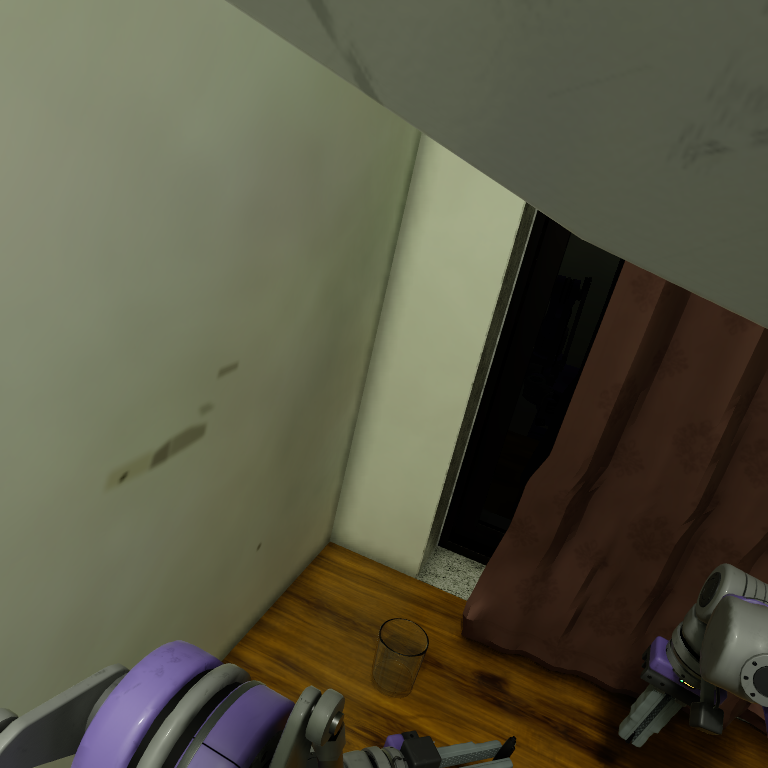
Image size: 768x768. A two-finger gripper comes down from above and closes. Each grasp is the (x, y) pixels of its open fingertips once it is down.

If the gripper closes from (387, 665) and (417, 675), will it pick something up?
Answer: No

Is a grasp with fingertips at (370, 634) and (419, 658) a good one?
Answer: No

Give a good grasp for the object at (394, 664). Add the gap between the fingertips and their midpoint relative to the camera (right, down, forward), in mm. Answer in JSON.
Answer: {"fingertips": [[368, 653], [423, 674]], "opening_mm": 90, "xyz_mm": [18, 432, 973]}

